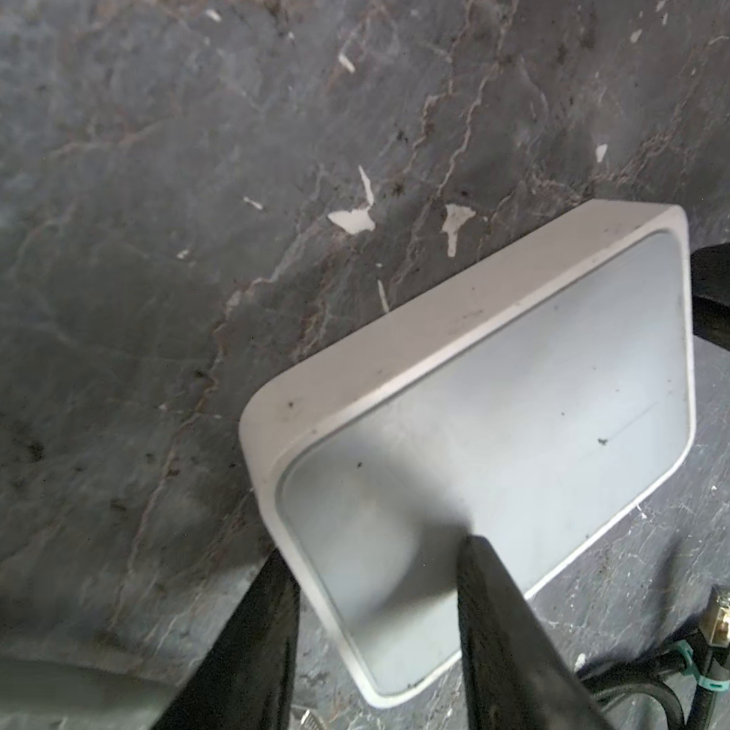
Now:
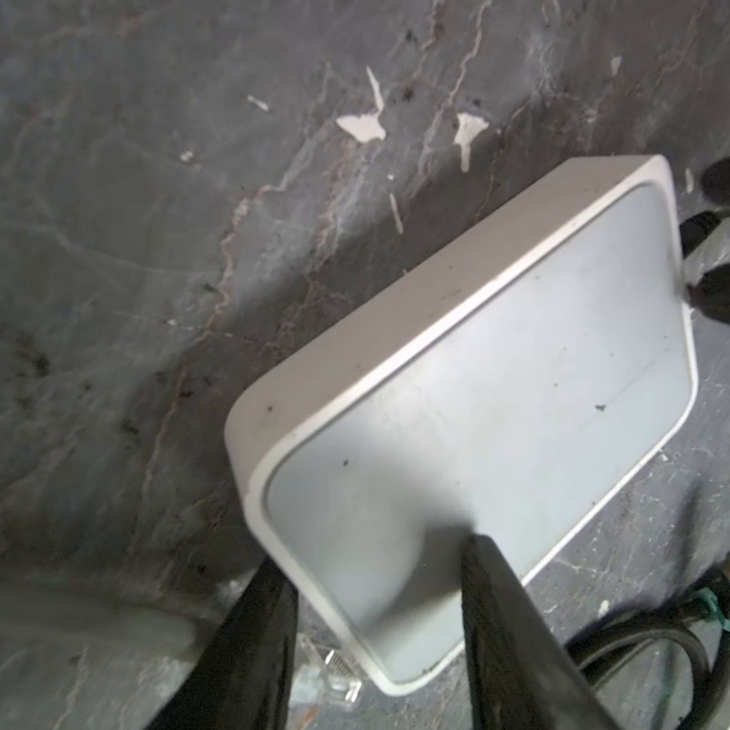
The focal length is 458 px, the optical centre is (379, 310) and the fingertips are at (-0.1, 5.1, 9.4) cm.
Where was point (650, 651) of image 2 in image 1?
[625, 705]
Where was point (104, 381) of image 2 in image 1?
[96, 463]
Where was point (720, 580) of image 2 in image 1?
[696, 633]
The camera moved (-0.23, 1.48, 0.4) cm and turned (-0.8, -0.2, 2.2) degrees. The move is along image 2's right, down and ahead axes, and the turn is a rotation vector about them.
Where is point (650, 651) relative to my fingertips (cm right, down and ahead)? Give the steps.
Same point in image 1: (625, 705)
Lens distortion: small, but non-square pixels can throw off triangulation
Depth by eye ≈ 19.5 cm
Right of the camera ≈ 11.6 cm
Down from the camera ≈ 13.7 cm
Offset = (right, down, depth) - fingertips = (11.6, 13.7, 19.5) - (-0.1, 5.1, 9.4) = (11.7, 8.6, 10.1) cm
Would the fingertips close on that exact spot? no
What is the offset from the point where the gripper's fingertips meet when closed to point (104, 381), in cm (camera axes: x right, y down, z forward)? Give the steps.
Same point in image 1: (96, 463)
Lens distortion: small
Corrected for the turn = (96, 463) rotated by (0.8, 0.2, -2.2) degrees = (105, 466)
Shift in y = 466 - 381 = 85 px
Pixels from centre = 466 - 310 = 156 px
Depth = (focal length * move down - pixels from centre * move ahead) / shift = (458 * 1.48 - 156 * 0.4) / 85 = (677.84 - 62.4) / 85 = 615.44 / 85 = 7.2 cm
Right of the camera = (x - centre x) * depth / focal length = (104 - 379) * 7.2 / 458 = -4.3 cm
Down from the camera = (y - centre y) * depth / focal length = (381 - 310) * 7.2 / 458 = 1.1 cm
Offset = (right, down, depth) - fingertips = (-4.3, 1.1, 7.2) - (-0.1, 5.1, 9.4) = (-4.2, -4.0, -2.2) cm
Would the fingertips close on that exact spot? no
